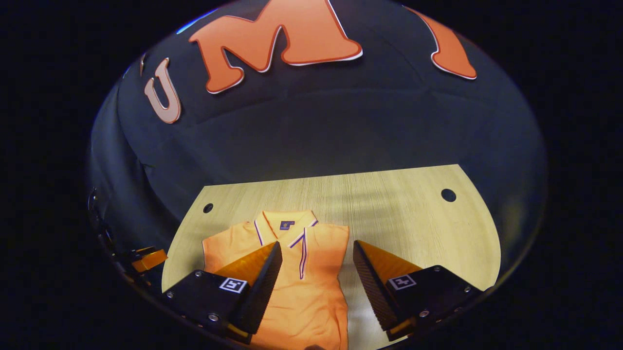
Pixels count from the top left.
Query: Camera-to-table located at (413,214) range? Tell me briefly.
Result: The depth is 32 cm.
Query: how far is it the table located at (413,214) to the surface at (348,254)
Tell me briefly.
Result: roughly 19 cm
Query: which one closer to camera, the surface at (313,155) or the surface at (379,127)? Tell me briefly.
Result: The surface at (379,127), it seems.
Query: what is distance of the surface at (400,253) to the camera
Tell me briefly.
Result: Looks like 26 cm.
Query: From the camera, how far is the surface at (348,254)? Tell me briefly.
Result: About 29 cm.
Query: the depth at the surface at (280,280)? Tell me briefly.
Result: It's 26 cm away.
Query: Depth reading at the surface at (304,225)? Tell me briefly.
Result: 36 cm or so.
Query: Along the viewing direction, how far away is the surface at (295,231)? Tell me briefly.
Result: About 35 cm.
